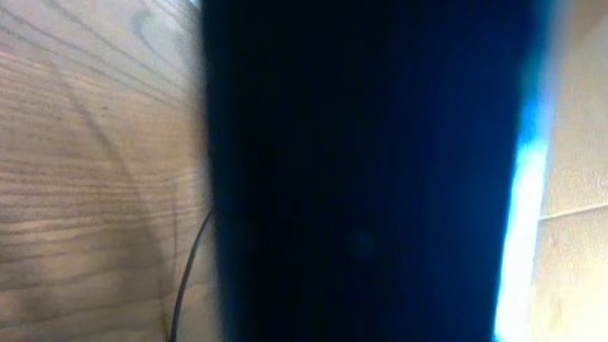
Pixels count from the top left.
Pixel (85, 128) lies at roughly 35.7 centimetres from the camera.
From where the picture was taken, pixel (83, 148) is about 34.9 centimetres away.
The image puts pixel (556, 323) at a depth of 88.6 centimetres.
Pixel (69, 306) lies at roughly 29.5 centimetres from the camera.
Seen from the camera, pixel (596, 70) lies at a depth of 88.4 centimetres.
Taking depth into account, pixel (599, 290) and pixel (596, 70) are 41.7 centimetres apart.
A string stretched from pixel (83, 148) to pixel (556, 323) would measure 88.7 centimetres.
